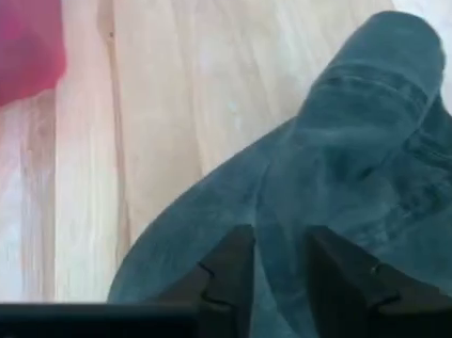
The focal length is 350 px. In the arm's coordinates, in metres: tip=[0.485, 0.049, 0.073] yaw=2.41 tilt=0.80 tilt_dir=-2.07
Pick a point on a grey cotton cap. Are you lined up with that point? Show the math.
Grey cotton cap: at (372, 170)
Spot straight below the gripper: (296, 264)
Gap right in the image ≈ 0.039 m
Gap up in the image ≈ 0.036 m
Image right, in the arm's axes = (cos(yaw), sin(yaw)) = (cos(2.41), sin(2.41)) = (-0.744, 0.668)
Image up, in the arm's axes = (-sin(yaw), cos(yaw)) = (-0.668, -0.744)
Move = gap right × image right + gap up × image up = 0.039 × (-0.744, 0.668) + 0.036 × (-0.668, -0.744) = (-0.053, -0.001) m
Goal = tip + move = (0.485, 0.049) + (-0.053, -0.001) = (0.432, 0.048) m
Distance to move = √((-0.053)² + (-0.001)²) = 0.053 m
Lined up (within 0.02 m)? 0.053 ≥ 0.02, so no
